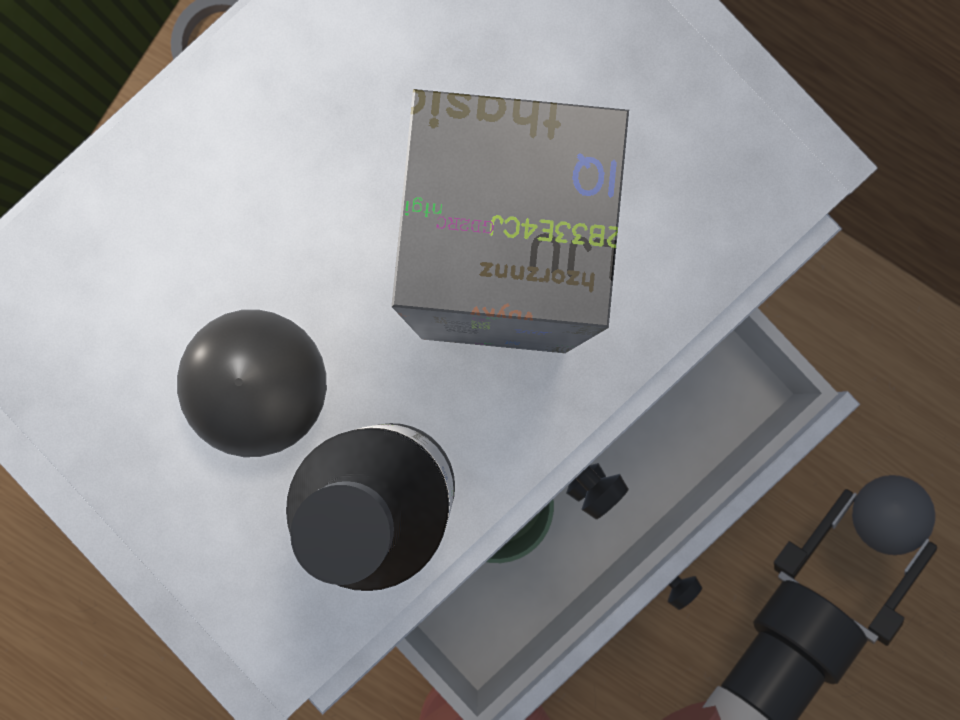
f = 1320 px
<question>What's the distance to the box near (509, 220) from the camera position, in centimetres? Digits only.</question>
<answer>41.5</answer>
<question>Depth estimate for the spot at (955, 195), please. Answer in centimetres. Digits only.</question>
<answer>215.1</answer>
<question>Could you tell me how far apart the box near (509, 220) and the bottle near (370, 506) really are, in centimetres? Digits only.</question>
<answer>9.9</answer>
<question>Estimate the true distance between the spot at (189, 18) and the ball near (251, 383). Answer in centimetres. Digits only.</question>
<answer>80.4</answer>
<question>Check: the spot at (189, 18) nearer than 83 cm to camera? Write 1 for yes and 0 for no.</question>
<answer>0</answer>
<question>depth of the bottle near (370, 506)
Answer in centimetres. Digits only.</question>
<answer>39.8</answer>
